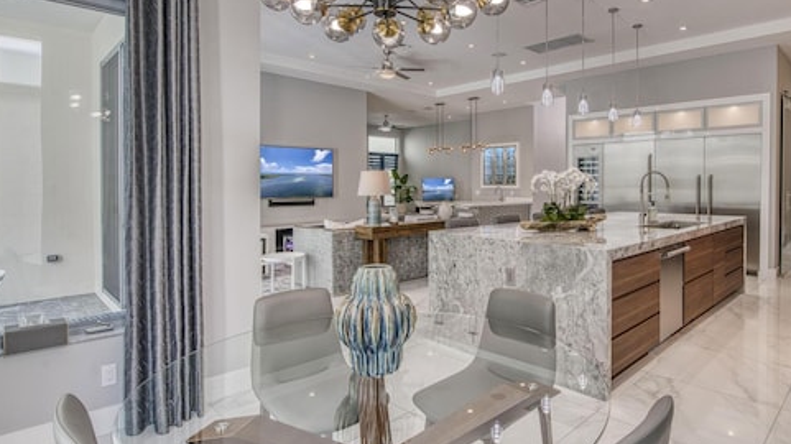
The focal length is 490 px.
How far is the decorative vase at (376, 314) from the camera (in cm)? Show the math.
Edge pixels: (376, 263), (376, 378)
Physical size ≈ 34.5 cm
Apparent size = 378 - 263 = 115 px
Distance from the camera = focal length · physical size / apparent size = 490 · 34.5 / 115 = 147.0 cm
